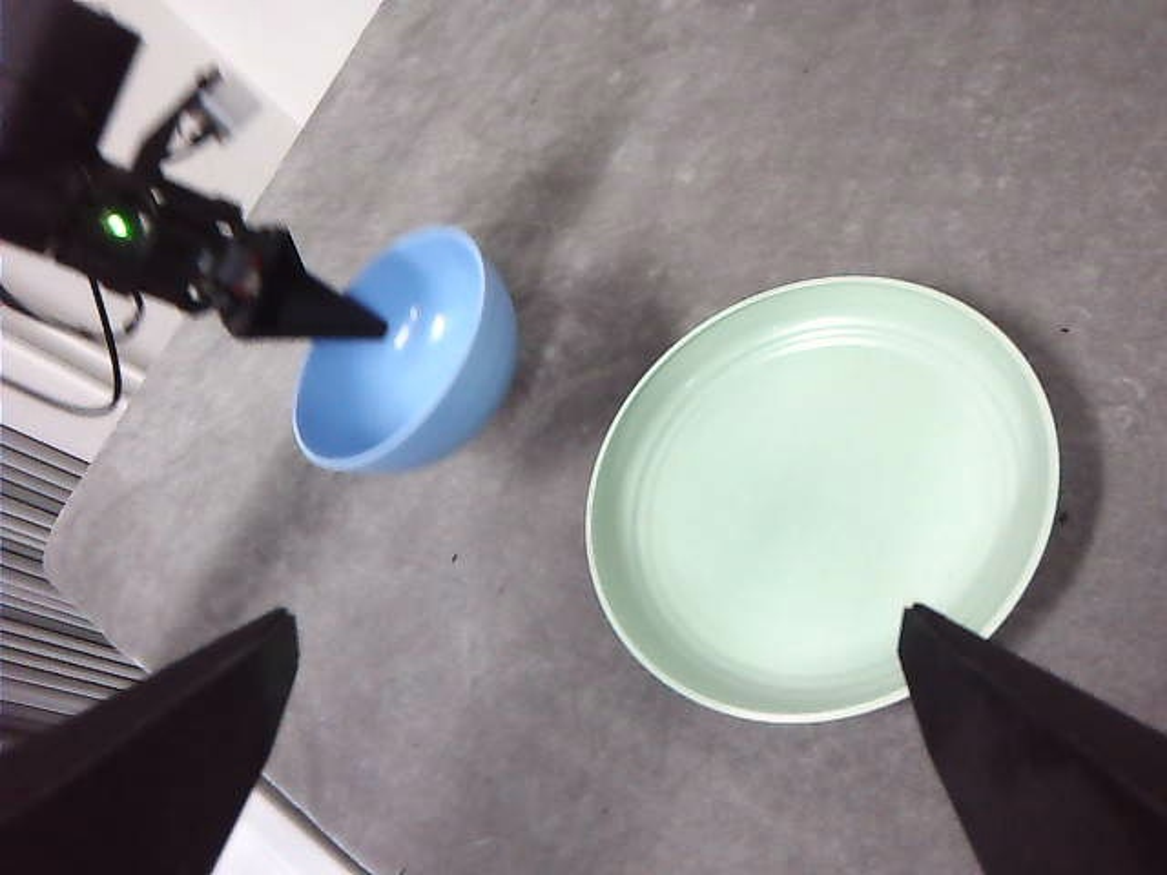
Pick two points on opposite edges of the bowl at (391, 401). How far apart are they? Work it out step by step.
Real size ≈ 12.7 cm
Edges: (340, 470), (484, 259)
Size in the image = √((484 − 340)² + (470 − 259)²) = 255 px
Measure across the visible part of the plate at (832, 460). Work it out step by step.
Real size ≈ 19.4 cm
Edges: (625, 642), (1019, 350)
Size in the image = √((1019 − 625)² + (642 − 350)²) = 490 px
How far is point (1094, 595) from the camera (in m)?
0.290
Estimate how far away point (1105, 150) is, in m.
0.361
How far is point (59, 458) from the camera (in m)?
1.351
